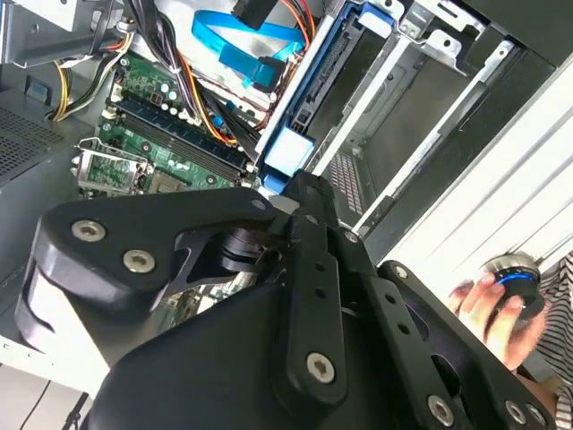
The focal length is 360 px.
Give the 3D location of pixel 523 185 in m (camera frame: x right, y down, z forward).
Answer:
(0.257, -0.029, 0.379)

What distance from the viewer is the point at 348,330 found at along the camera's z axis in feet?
0.297

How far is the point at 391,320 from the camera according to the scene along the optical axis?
88mm

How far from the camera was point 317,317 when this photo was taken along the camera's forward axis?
77 millimetres

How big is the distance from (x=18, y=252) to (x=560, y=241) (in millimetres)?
584

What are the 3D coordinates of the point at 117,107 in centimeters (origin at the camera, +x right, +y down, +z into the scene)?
(-16.2, -10.1, 34.2)

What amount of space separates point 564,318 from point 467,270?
37.9cm

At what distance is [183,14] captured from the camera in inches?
12.63

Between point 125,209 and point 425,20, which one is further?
point 425,20

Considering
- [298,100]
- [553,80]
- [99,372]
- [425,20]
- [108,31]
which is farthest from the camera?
[553,80]

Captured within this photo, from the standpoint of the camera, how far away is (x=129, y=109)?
32.2cm

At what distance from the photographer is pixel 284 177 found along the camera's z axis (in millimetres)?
224

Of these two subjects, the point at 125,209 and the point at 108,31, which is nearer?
the point at 125,209

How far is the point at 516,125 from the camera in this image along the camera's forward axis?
347mm

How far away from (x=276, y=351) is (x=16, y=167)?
1.022 feet

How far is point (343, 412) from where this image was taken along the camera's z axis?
2.64 inches

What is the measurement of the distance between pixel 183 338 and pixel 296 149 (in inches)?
6.25

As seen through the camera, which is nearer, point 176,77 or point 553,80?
point 176,77

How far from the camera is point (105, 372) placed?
0.063m

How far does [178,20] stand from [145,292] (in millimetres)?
327

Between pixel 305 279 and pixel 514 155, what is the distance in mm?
368

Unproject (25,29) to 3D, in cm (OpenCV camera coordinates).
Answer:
(-14.9, -10.5, 20.1)

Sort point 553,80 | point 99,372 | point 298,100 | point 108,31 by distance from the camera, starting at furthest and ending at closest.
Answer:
point 553,80, point 108,31, point 298,100, point 99,372
